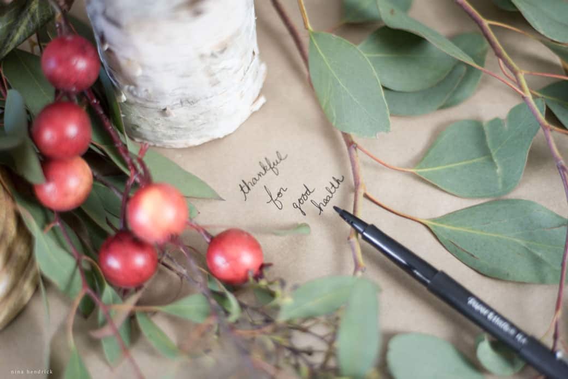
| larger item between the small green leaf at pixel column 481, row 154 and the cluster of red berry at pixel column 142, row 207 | the cluster of red berry |
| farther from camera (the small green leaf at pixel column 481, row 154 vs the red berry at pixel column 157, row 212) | the small green leaf |
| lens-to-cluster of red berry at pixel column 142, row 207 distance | 284 millimeters |
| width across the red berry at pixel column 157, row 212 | 21 millimeters |
